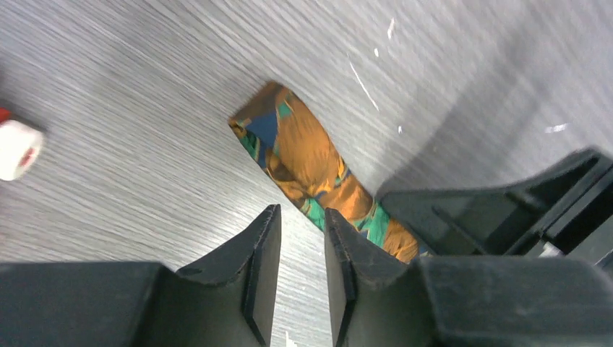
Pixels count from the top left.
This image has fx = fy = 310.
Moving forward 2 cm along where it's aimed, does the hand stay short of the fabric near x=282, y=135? yep
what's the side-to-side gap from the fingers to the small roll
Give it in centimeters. 12.9 cm left
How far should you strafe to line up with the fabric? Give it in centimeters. 1.0 cm left
